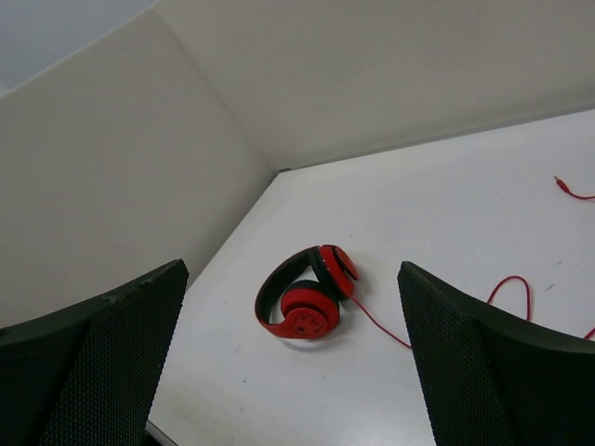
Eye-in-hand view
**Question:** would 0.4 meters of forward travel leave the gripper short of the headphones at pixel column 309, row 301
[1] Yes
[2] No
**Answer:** [2]

